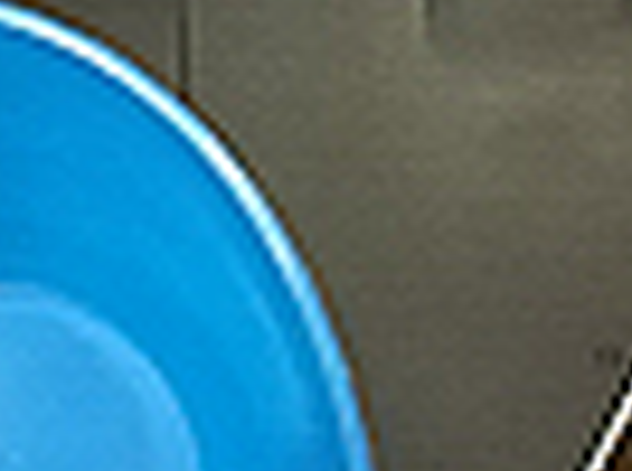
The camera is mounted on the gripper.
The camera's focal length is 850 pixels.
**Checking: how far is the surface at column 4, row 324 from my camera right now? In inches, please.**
6.7 in

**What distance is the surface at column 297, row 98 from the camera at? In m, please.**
0.436 m

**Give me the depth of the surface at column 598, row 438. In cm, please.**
38.0 cm

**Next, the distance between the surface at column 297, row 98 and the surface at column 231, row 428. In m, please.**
0.302 m

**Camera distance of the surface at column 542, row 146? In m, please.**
0.412 m

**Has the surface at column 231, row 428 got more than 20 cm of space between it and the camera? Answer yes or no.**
no

